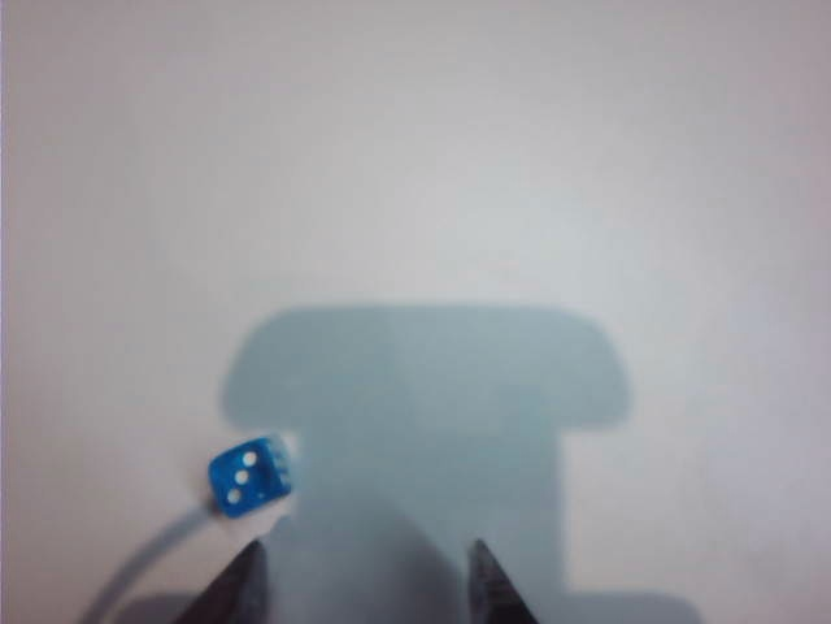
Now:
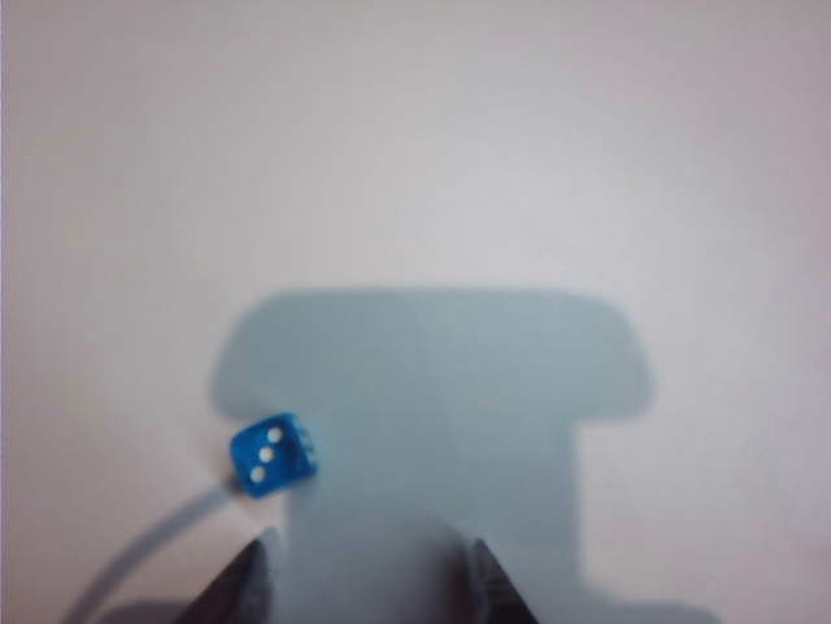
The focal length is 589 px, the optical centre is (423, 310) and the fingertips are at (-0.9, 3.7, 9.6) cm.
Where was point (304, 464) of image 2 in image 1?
[277, 485]
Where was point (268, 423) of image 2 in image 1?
[244, 447]
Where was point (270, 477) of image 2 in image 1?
[246, 498]
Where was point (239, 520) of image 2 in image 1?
[219, 540]
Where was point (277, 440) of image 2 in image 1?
[252, 463]
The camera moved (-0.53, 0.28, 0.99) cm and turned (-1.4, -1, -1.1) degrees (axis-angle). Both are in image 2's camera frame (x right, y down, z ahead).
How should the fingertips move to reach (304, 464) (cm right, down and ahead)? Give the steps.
Match in image 1: (277, 485)
Lens distortion: small
Without the rotation = (277, 485) rotated by (1.4, 1, 1.1) degrees = (286, 466)
Parallax in x = 286 - 304 = -18 px
Pixels from centre = 286 - 423 = -137 px
Depth = (focal length * move right - pixels from centre * move ahead) / parallax = (589 * (-0.53) - (-137) * 0.99) / (-18) = (-312.17 - (-135.63)) / (-18) = -176.54 / (-18) = 9.8 cm
Right of the camera = (x - centre x) * depth / focal length = (304 - 423) * 9.8 / 589 = -2.0 cm
Down from the camera = (y - centre y) * depth / focal length = (464 - 310) * 9.8 / 589 = 2.6 cm
From the fingertips = (right, down, depth) - fingertips = (-2.0, 2.6, 9.8) - (-0.9, 3.7, 9.6) = (-1.1, -1.1, 0.2) cm
Between the fingers? maybe
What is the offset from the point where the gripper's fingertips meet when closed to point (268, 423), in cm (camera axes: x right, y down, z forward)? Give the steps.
Match in image 1: (244, 447)
Lens distortion: small
Without the rotation = (244, 447) rotated by (1.4, 1, 1.1) degrees = (254, 428)
Parallax in x = 254 - 268 = -14 px
Pixels from centre = 254 - 423 = -169 px
Depth = (focal length * move right - pixels from centre * move ahead) / parallax = (589 * (-0.53) - (-169) * 0.99) / (-14) = (-312.17 - (-167.31)) / (-14) = -144.86 / (-14) = 10.3 cm
Right of the camera = (x - centre x) * depth / focal length = (268 - 423) * 10.3 / 589 = -2.7 cm
Down from the camera = (y - centre y) * depth / focal length = (423 - 310) * 10.3 / 589 = 2.0 cm
From the fingertips = (right, down, depth) - fingertips = (-2.7, 2.0, 10.3) - (-0.9, 3.7, 9.6) = (-1.8, -1.7, 0.7) cm
Between the fingers? no
